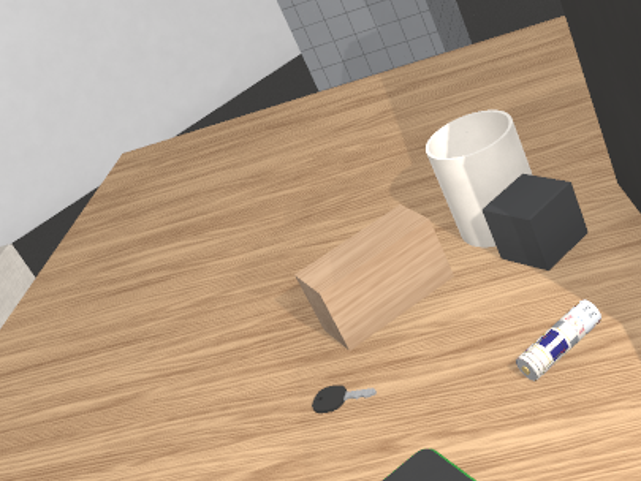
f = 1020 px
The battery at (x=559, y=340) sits 0.71m from the camera.
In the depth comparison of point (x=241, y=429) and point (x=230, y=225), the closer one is point (x=241, y=429).
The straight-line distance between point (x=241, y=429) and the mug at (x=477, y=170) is 0.28m.
